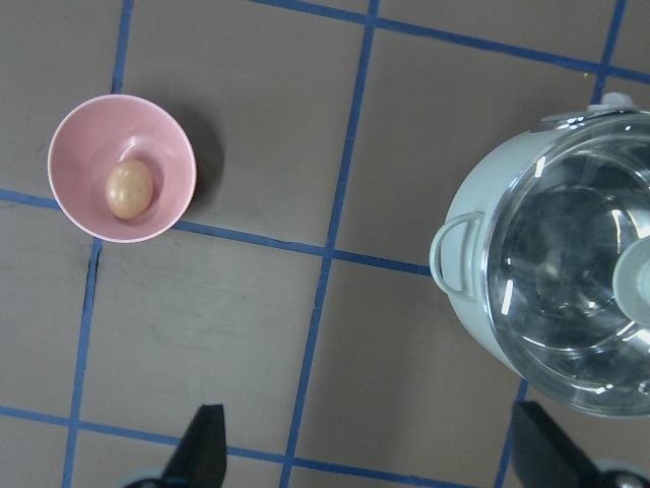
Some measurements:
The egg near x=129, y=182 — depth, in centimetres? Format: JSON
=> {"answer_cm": 45.7}
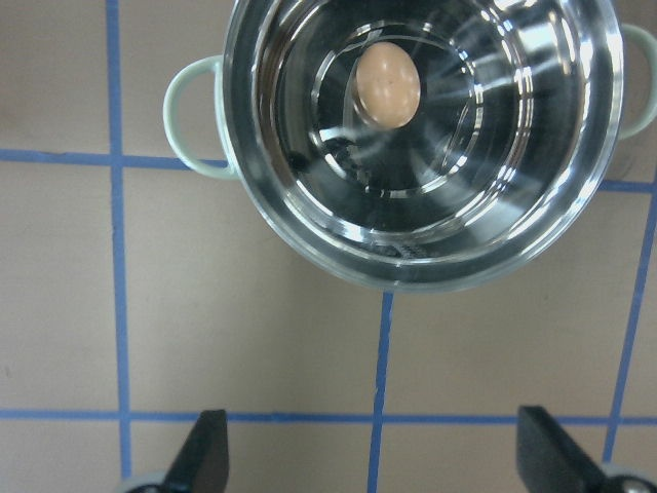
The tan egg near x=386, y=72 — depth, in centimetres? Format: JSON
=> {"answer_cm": 32.0}
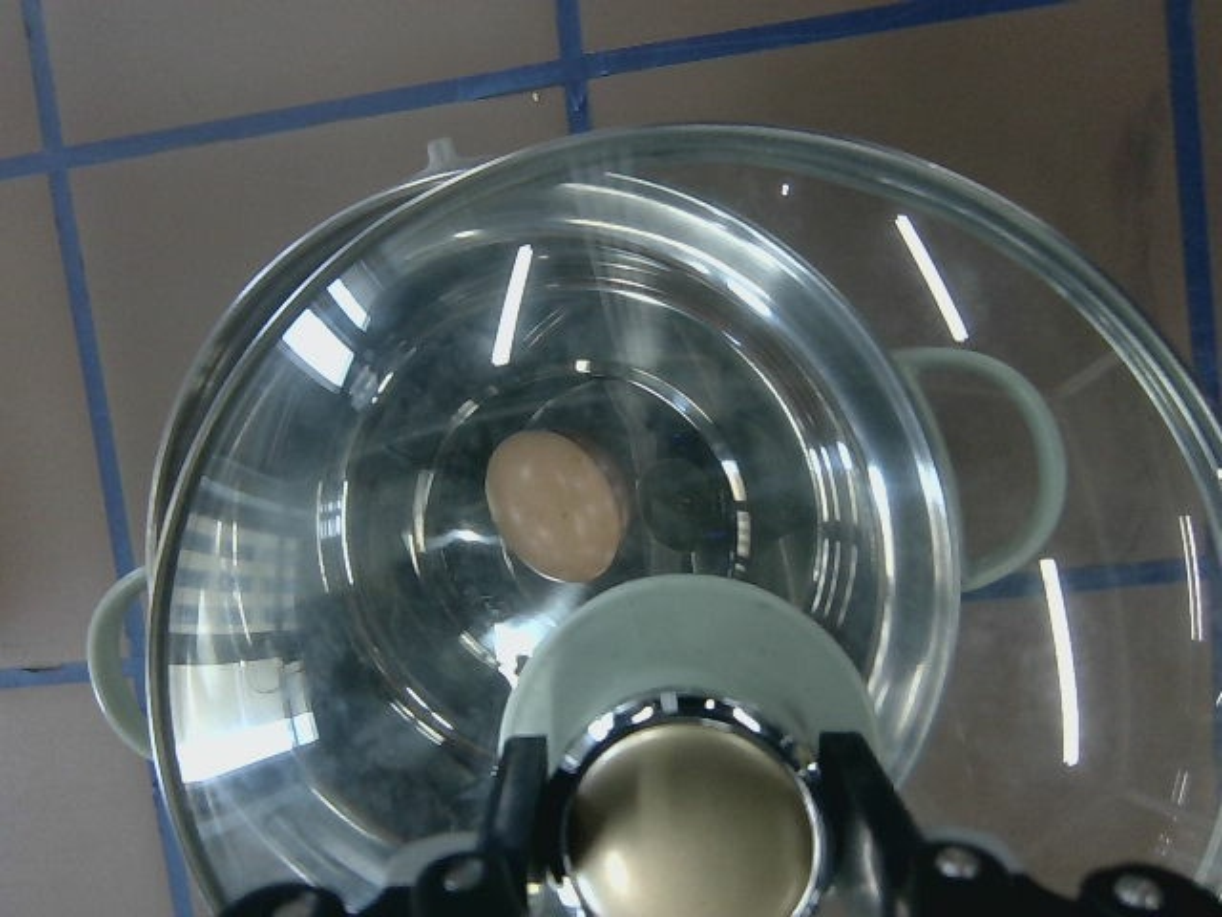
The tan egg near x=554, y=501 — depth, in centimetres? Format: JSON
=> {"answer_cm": 30.0}
